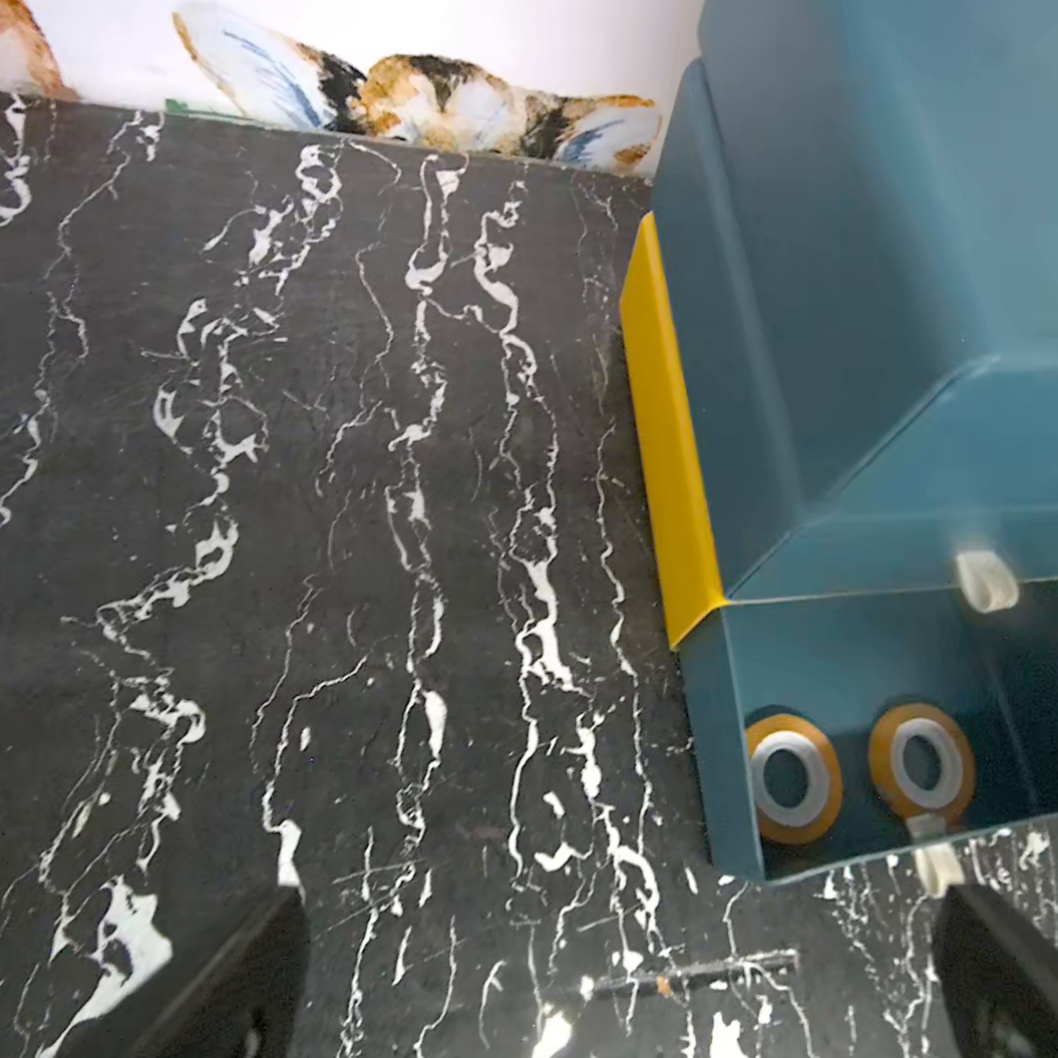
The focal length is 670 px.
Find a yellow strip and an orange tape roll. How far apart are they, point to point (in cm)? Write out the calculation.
Yellow strip: at (671, 468), depth ≈ 31.5 cm
Orange tape roll: at (798, 823), depth ≈ 30.9 cm
Offset in the image plane ≈ 16.4 cm
Depth offset = 31.5 - 30.9 = 0.6 cm
Total distance = √(offset in the image plane² + depth offset²) = √(16.4² + 0.6²) = 16.4 cm
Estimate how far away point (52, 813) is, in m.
0.259
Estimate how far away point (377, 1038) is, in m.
0.255
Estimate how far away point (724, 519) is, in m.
0.262
